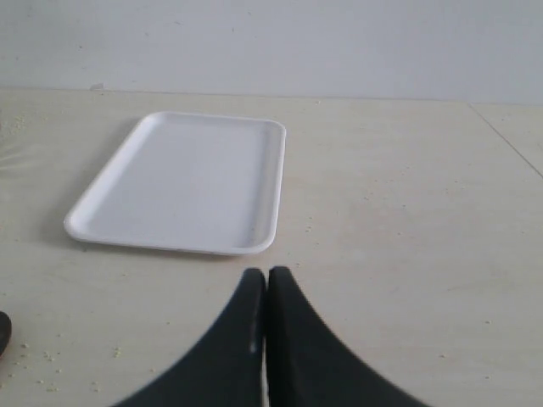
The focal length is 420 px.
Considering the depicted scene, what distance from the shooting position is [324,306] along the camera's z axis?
1.102 ft

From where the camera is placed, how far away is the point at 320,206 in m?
0.445

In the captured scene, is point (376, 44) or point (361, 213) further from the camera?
point (376, 44)

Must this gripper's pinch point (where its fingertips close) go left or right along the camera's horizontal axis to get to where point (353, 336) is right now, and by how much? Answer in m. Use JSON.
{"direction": "right", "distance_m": 0.063}

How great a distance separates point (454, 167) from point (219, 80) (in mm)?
366

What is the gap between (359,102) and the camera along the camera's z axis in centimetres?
68.3

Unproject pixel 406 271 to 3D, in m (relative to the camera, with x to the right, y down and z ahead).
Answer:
(0.122, 0.076, 0.373)

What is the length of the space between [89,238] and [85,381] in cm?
13.7

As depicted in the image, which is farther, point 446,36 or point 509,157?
point 446,36

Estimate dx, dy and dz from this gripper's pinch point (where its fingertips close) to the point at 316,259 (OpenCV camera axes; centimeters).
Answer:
(4.3, 3.5, 25.9)

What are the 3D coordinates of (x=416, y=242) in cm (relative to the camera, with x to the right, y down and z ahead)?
(14.2, 5.5, 40.6)

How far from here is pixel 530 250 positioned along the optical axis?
406mm

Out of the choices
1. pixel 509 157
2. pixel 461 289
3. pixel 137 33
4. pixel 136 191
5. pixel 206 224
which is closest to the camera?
pixel 461 289

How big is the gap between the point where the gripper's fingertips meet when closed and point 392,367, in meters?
0.218

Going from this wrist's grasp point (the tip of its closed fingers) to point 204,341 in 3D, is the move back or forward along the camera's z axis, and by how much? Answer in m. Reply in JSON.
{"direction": "back", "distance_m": 0.041}

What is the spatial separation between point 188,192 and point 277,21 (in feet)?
1.007

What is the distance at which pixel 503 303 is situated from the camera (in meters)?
0.349

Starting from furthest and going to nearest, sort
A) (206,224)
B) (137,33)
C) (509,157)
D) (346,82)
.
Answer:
(346,82) → (137,33) → (509,157) → (206,224)

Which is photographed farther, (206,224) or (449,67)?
(449,67)

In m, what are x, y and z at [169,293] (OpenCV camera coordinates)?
(-0.081, 0.087, 0.337)

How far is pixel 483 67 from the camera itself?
2.159 ft

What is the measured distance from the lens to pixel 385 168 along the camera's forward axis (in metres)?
0.517

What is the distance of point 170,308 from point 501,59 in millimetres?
615

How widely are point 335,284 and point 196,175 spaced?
0.686 ft

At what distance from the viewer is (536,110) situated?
2.282 ft

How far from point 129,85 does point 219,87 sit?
14.0cm

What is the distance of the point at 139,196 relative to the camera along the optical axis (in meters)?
0.440
